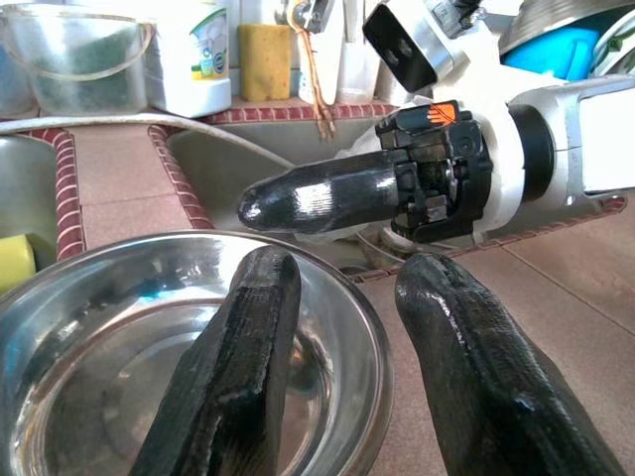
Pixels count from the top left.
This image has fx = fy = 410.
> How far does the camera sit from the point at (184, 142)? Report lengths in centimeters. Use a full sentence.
Measured from the camera, the point at (184, 142) is 43.1 centimeters away.
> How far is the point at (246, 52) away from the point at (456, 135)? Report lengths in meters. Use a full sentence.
The actual distance between the point at (246, 52) and the point at (456, 135) is close to 0.406 meters.
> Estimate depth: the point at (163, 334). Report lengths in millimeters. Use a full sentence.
The camera sees the point at (163, 334) at a depth of 171 millimeters.
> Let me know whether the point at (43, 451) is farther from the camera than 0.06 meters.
Yes.
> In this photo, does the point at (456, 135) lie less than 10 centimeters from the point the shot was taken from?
No.
